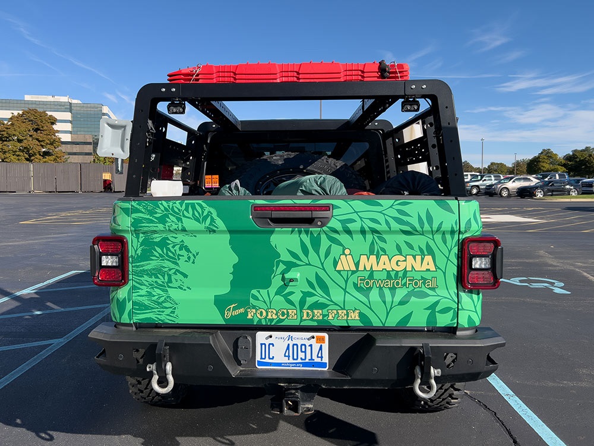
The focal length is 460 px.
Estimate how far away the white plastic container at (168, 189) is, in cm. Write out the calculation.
Edge pixels: (150, 188), (183, 188)
Actual size ≈ 22.1 cm
Size in pixels = 183 − 150 = 33 px
Depth = focal length × actual size / size in pixels = 460 × 22.1 / 33 = 308.1 cm
